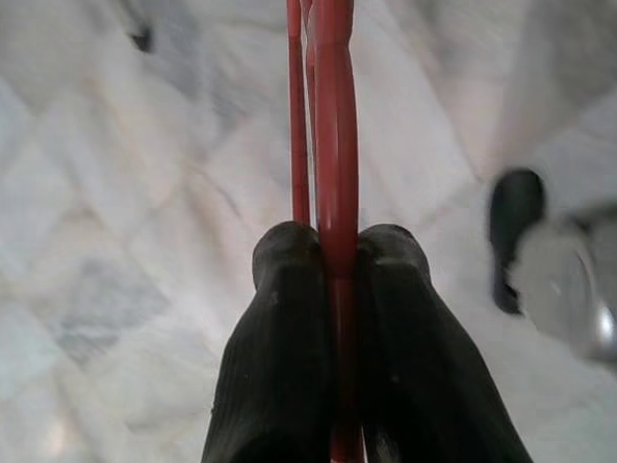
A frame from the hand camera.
Prompt: how far away is the spot at (376, 164) from the spot at (530, 395)
[centimeters]
Response: 39.3

Prompt: how far away is the spot at (414, 259) from the spot at (487, 264)
[centimeters]
Response: 55.5

Prompt: how far away is the spot at (586, 406) from the spot at (48, 395)
[centimeters]
Response: 95.5

Prompt: Distance of the spot at (487, 264) from the lens, in centimeters?
Response: 58.3

Prompt: What's the camera depth reading for the spot at (530, 395), in centimeters?
Response: 59.5

Prompt: Would the spot at (481, 381) be farther from the viewpoint than the spot at (376, 164)? Reply YES or NO.
Response: NO.

Prompt: Compute the depth of the spot at (414, 259) in camera coordinates. [centimeters]
Response: 7.9

Prompt: what is distance of the spot at (586, 406) to the camera
[centimeters]
Response: 57.8

